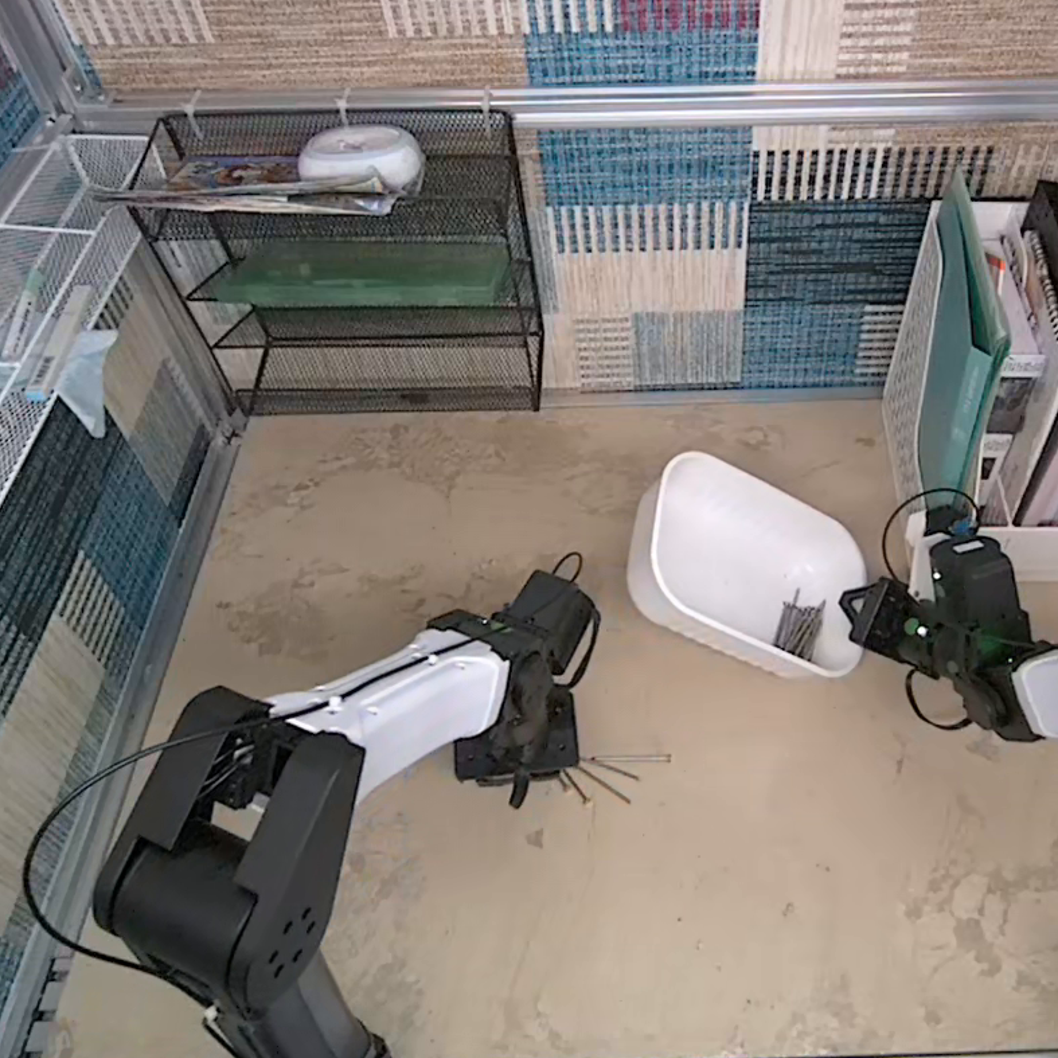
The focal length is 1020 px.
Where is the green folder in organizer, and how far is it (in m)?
(965, 338), 0.840 m
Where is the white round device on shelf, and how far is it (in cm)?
(382, 155), 90.4 cm
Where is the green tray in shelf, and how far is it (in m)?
(371, 276), 0.970 m
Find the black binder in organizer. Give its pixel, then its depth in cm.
(1047, 223), 94.3 cm
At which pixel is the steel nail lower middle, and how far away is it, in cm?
(667, 852), 89.4 cm
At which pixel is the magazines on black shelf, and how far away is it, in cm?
(364, 174), 80.7 cm
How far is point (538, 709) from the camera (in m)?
0.733
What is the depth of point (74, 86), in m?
0.920
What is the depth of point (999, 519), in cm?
101.8
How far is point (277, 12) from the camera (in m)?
0.895
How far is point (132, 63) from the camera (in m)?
0.927
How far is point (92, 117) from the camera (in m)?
0.938
